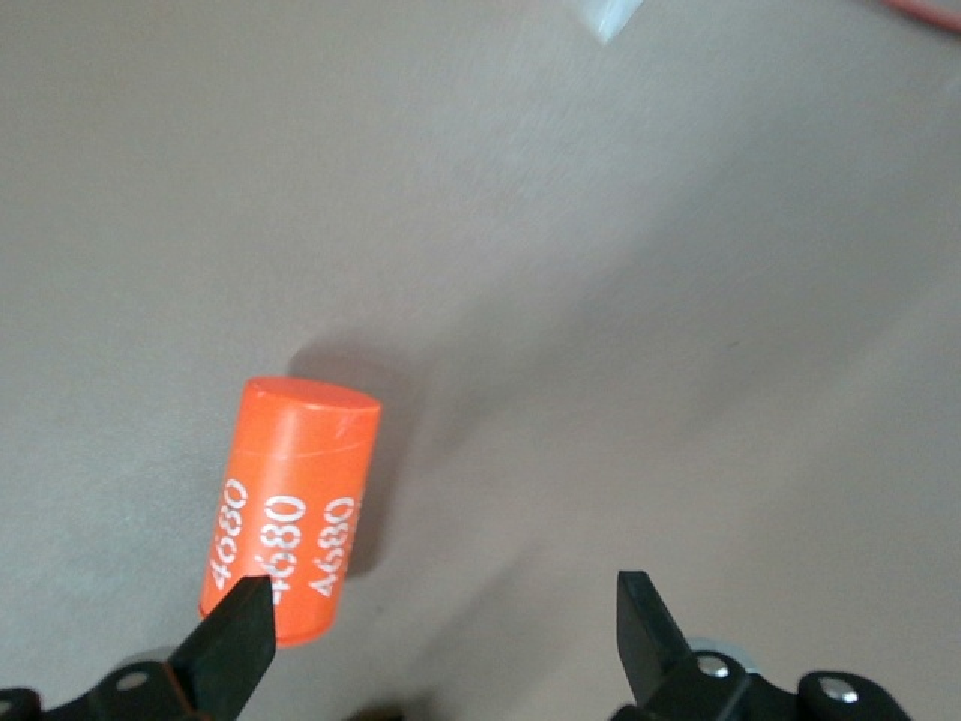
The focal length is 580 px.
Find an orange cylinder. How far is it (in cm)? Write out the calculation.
Location: (295, 479)
Edges: (221, 497), (355, 525)
Span in the image = √((355 − 221)² + (525 − 497)²) = 137 px
Actual span ≈ 4.4 cm
Depth = focal length × actual span / span in the image = 580 × 4.4 / 137 = 18.6 cm
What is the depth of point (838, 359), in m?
0.24
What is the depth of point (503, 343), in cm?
22.6
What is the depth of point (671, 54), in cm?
22.2
